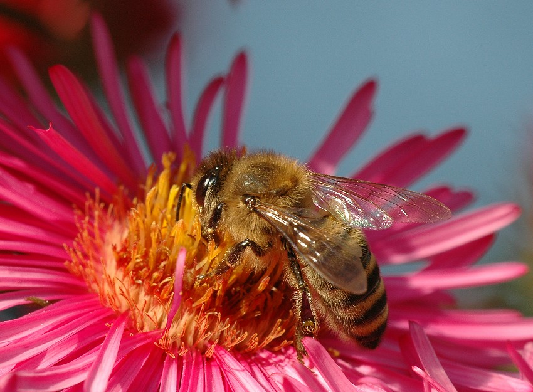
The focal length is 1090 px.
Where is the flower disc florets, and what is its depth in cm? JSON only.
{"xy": [152, 276], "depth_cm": 5.5}
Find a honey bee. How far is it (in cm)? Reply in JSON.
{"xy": [306, 234], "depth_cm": 5.0}
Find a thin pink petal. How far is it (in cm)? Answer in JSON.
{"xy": [115, 90], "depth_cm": 6.5}
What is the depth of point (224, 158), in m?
0.055
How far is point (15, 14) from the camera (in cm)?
6.4
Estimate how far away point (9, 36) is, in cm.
6.4
